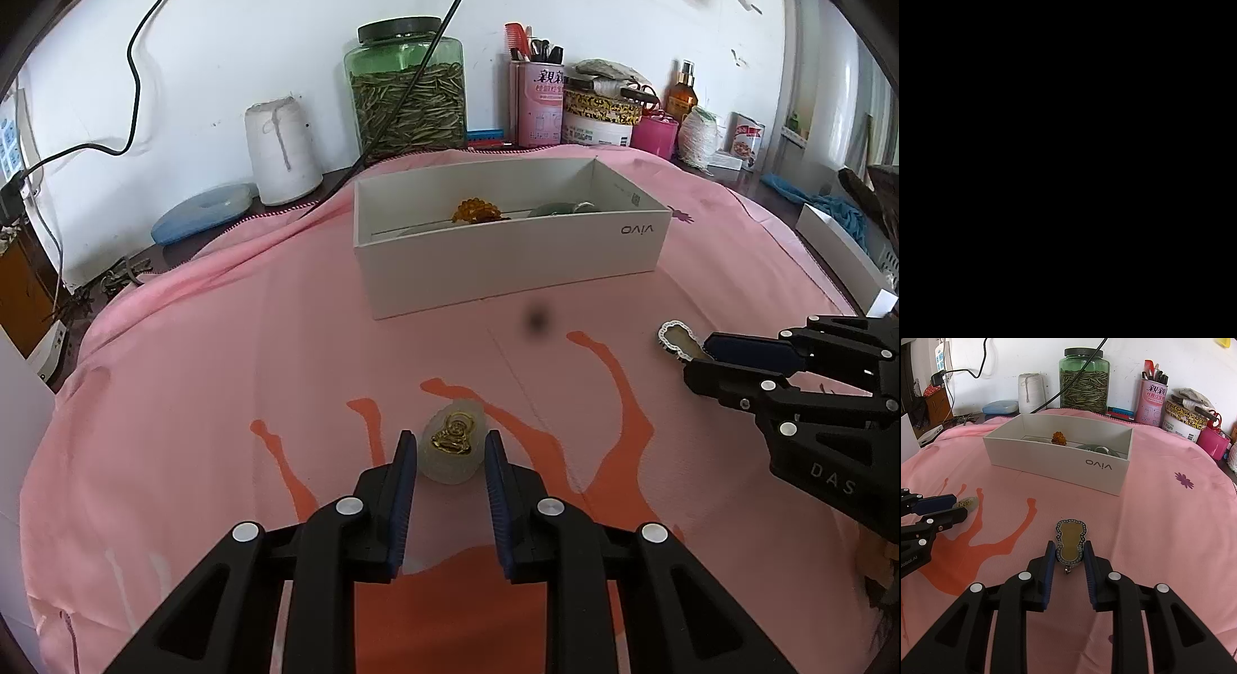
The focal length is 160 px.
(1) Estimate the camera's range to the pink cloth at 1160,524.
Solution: Approx. 142 millimeters
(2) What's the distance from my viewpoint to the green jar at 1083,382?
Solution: Approx. 251 millimeters
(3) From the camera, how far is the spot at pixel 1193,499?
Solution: Approx. 162 millimeters
